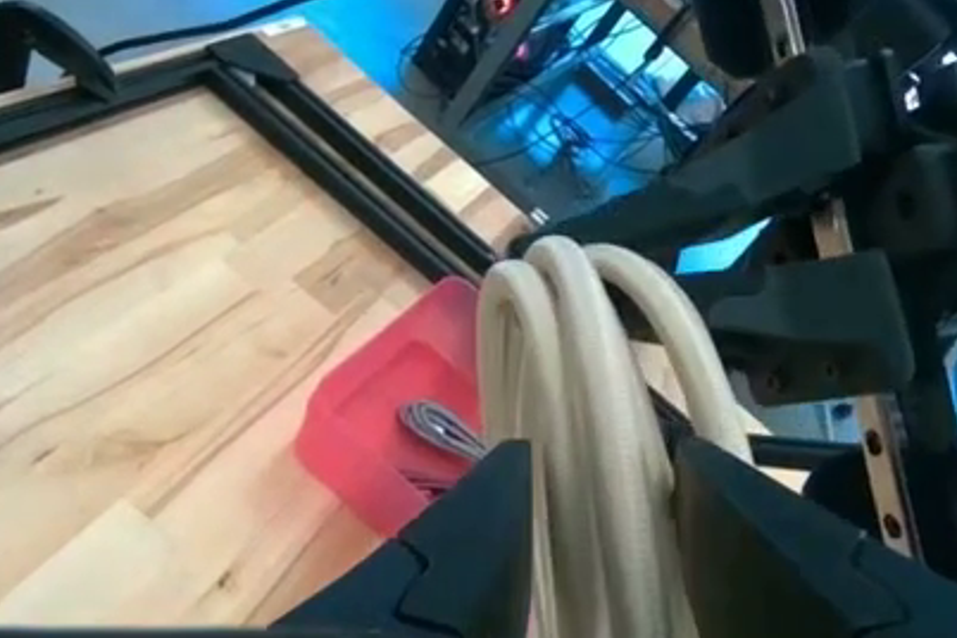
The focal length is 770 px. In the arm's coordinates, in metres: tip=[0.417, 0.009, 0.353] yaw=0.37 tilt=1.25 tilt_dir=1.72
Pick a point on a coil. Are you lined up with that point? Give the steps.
Coil: at (582, 339)
Where the gripper would land, going straight down: (609, 480)
Error right in the picture ≈ -0.008 m
Error up in the picture ≈ 0.018 m
Picture right, in the arm's axes = (cos(yaw), sin(yaw)) = (cos(0.37), sin(0.37)) = (0.932, 0.362)
Picture up, in the arm's axes = (-sin(yaw), cos(yaw)) = (-0.362, 0.932)
Move = error right × picture right + error up × picture up = -0.008 × (0.932, 0.362) + 0.018 × (-0.362, 0.932) = (-0.014, 0.014) m
Goal = tip + move = (0.417, 0.009) + (-0.014, 0.014) = (0.403, 0.023) m
Length of the move = √((-0.014)² + 0.014²) = 0.01980 m
Lined up (within 0.02 m)? 0.01980 < 0.02, so yes
